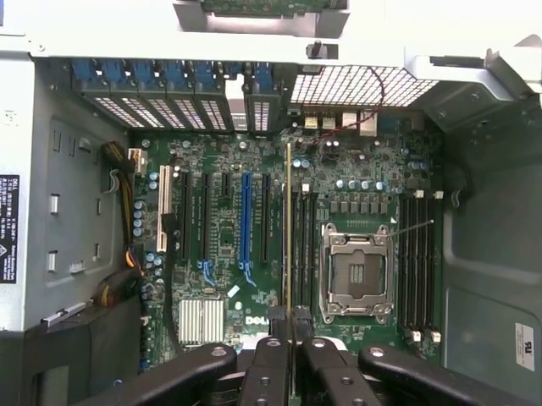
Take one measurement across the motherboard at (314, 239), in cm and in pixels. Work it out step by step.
True size ≈ 31.4 cm
Edge pixels: (138, 243), (440, 237)
Size in the image = sqrt((440 - 138)^2 + (243 - 237)^2) = 302 px
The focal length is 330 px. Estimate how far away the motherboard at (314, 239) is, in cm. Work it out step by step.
Distance = focal length * true size / size in the image = 330 * 31.4 / 302 = 34.3 cm
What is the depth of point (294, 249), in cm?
34.3
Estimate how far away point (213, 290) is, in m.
0.34
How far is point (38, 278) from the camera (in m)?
0.21
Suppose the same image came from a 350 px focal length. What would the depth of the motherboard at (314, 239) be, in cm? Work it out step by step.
Distance = focal length * true size / size in the image = 350 * 31.4 / 302 = 36.4 cm
